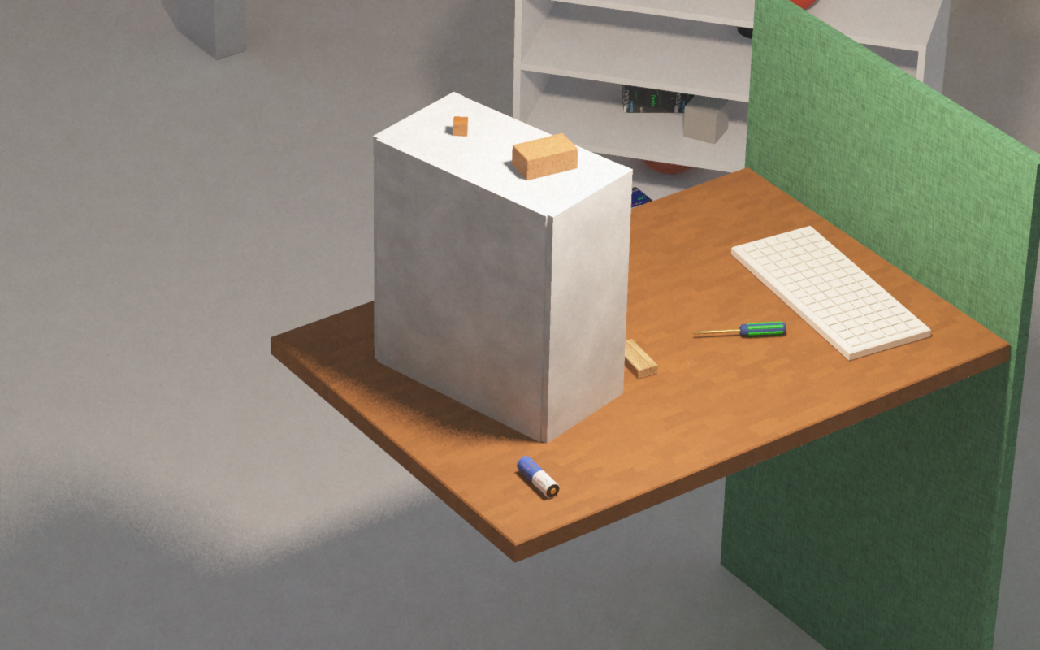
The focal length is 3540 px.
### At what distance from the camera does the cube located at (460, 126) appear in m?
around 4.50 m

### Looking at this photo, what's the depth of the box located at (544, 156) in m?
around 4.42 m

### Give me the depth of pixel (652, 187). I need it in m.
around 5.96 m

